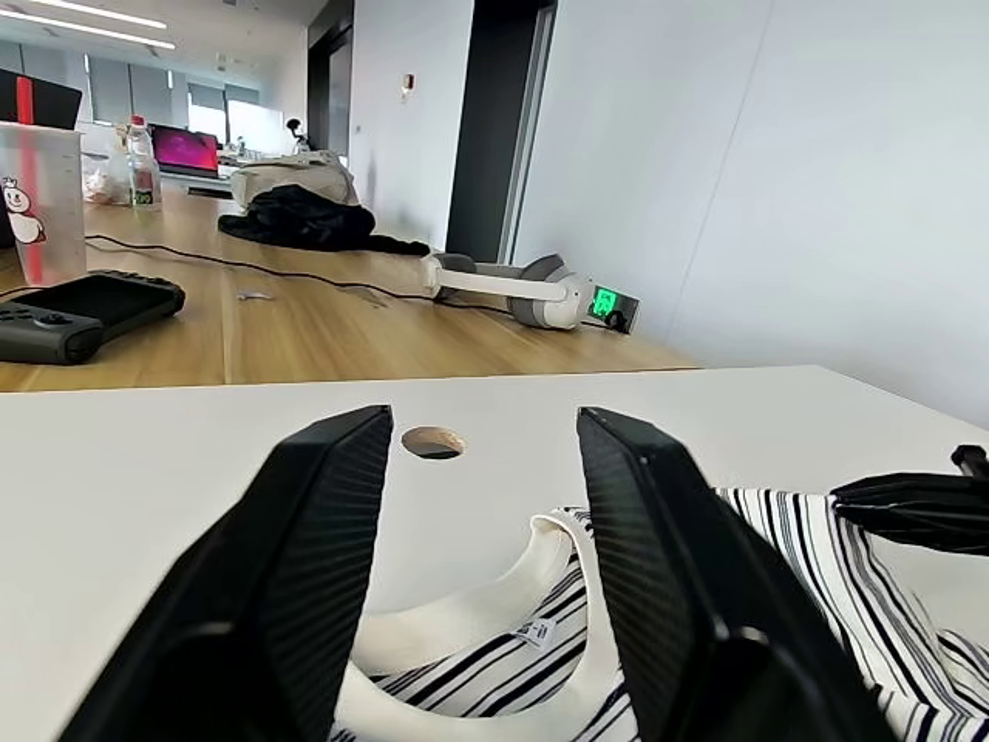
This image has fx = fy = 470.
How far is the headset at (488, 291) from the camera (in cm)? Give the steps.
Real size: about 28.0 cm
Opposite edges: (427, 291), (592, 291)
Size in pixels = 592 - 427 = 165 px
Depth = focal length * real size / size in pixels = 470 * 28.0 / 165 = 79.8 cm
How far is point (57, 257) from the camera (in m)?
0.526
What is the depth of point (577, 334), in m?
0.787
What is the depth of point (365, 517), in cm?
8.6
